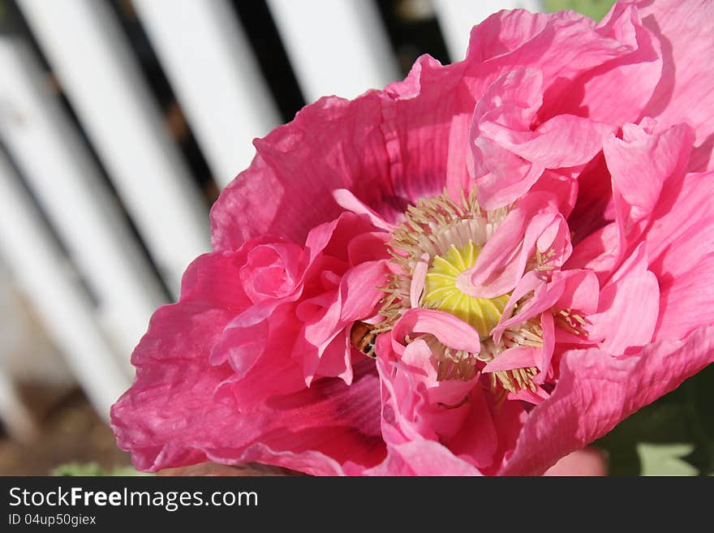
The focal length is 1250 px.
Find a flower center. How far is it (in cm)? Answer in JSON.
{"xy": [439, 289], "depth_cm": 22.2}
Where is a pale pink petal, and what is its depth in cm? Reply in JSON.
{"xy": [628, 306], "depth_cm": 19.7}
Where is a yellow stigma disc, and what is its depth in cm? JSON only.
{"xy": [457, 298], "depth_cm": 21.9}
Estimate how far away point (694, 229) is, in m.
0.196
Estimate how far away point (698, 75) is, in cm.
19.9
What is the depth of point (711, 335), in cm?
17.9
